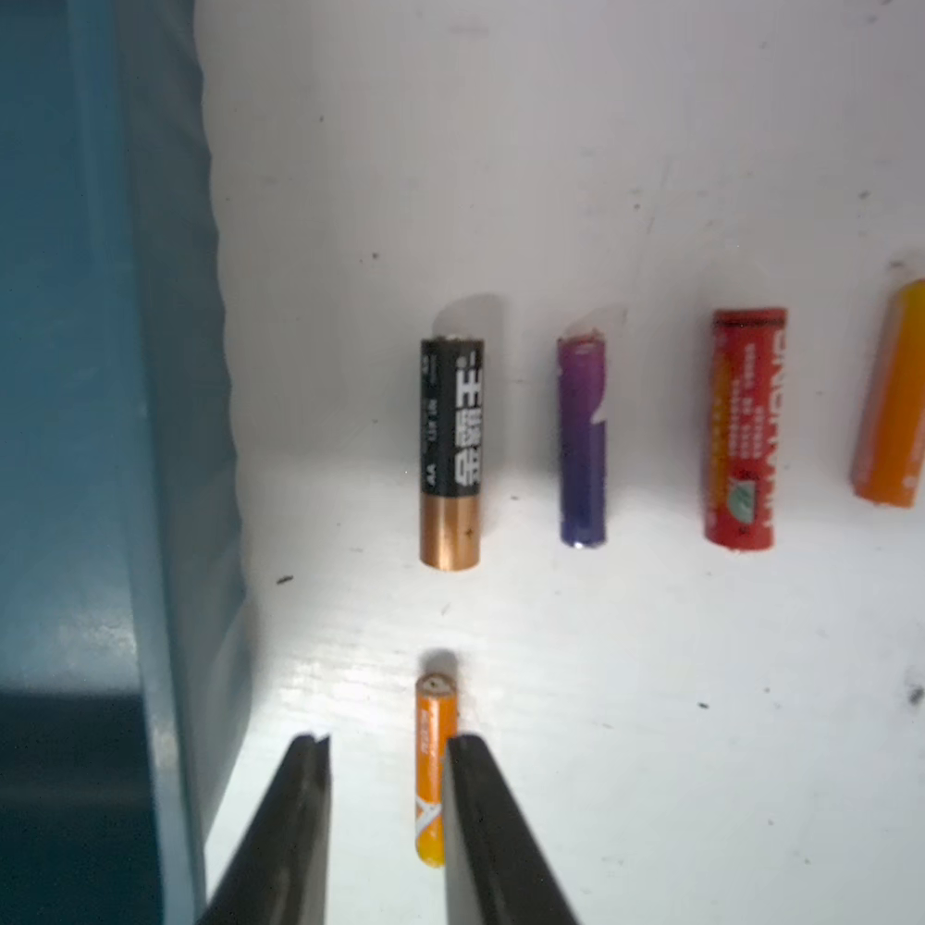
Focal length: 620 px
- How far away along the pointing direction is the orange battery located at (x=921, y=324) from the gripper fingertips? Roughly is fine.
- 5cm.
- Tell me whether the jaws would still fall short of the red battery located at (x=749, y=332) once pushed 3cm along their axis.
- Yep.
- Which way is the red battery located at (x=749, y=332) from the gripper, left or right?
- Right.
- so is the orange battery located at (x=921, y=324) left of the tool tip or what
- Nope.
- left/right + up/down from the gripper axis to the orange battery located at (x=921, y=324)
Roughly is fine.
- 11cm to the right, 5cm up.
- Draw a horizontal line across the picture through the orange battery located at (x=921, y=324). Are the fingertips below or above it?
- Below.
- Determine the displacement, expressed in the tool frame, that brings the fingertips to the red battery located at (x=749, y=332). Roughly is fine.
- 7cm to the right, 5cm up, 5cm forward.
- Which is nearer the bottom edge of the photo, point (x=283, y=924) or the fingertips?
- Point (x=283, y=924).
